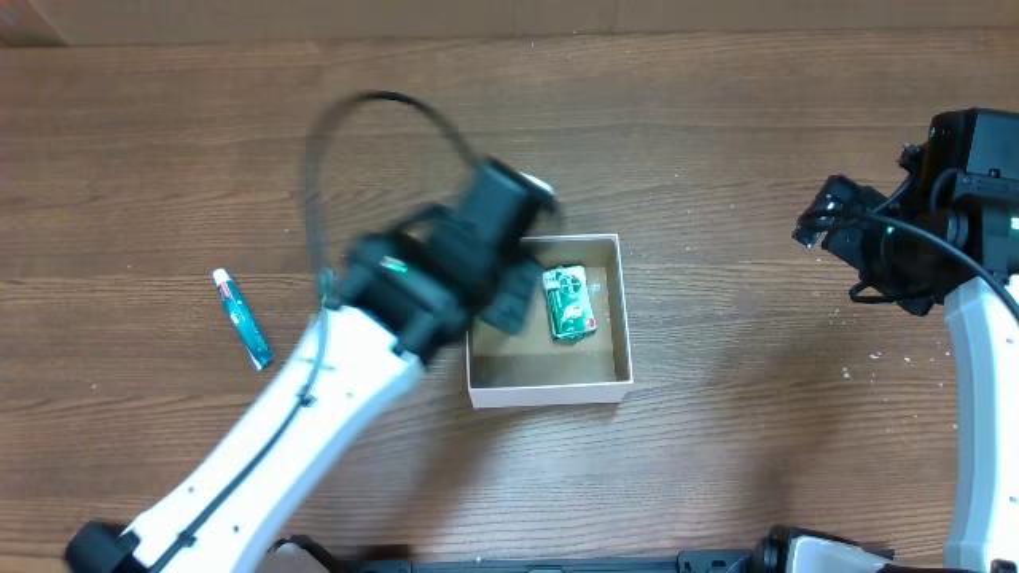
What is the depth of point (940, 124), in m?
0.545
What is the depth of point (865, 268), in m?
0.636
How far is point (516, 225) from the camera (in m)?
0.510
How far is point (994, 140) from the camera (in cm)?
50.8
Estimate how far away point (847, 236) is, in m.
0.634
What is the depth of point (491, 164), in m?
0.487
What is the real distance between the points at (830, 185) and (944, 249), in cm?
19.1
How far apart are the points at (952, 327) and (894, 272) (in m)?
0.129
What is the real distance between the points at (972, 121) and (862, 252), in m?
0.145
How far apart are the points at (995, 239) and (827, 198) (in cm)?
20.7
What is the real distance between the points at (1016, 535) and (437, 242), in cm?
37.9
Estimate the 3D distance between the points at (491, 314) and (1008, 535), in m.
0.381
